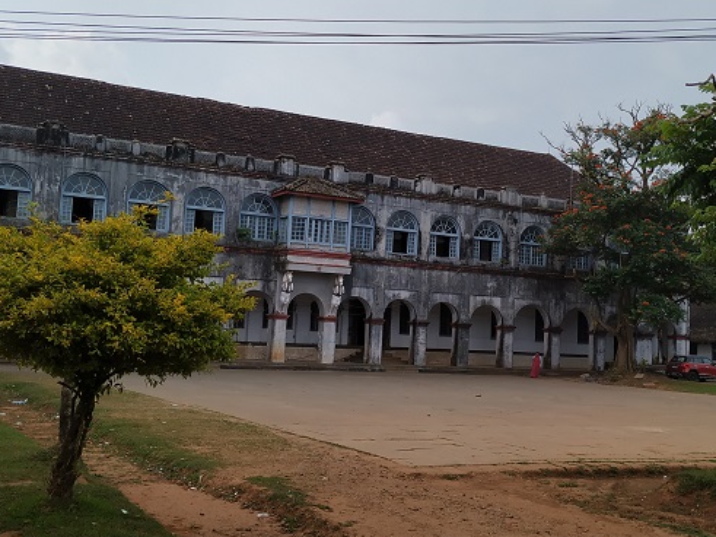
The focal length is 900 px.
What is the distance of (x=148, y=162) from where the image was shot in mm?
30838

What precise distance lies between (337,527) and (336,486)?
171cm

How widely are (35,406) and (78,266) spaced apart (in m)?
9.50

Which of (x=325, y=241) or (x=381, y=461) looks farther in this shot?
(x=325, y=241)

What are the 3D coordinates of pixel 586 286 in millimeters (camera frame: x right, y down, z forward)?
(8851, 705, 34225)

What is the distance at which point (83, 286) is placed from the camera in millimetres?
7319

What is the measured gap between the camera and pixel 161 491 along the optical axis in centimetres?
933

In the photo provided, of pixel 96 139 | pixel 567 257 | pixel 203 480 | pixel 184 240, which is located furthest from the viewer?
pixel 567 257

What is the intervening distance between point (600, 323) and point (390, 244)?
29.3 ft

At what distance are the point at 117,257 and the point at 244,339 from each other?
83.6 feet

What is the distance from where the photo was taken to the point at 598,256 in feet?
116

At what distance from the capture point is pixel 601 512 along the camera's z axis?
356 inches

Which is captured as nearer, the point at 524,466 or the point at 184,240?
the point at 184,240

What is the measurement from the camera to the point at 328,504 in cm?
845

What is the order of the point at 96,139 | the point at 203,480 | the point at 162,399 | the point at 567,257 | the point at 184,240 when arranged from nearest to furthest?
the point at 184,240, the point at 203,480, the point at 162,399, the point at 96,139, the point at 567,257

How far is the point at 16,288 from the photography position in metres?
7.29

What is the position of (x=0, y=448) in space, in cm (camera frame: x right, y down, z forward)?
(-424, 214, 1095)

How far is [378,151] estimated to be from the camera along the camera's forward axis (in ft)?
122

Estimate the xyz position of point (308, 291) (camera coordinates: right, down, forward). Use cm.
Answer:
(-182, 83, 3329)

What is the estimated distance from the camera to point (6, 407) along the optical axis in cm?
1572

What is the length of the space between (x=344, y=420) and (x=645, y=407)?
10.2 metres

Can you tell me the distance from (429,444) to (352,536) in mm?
5837

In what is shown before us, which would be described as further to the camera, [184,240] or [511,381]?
[511,381]
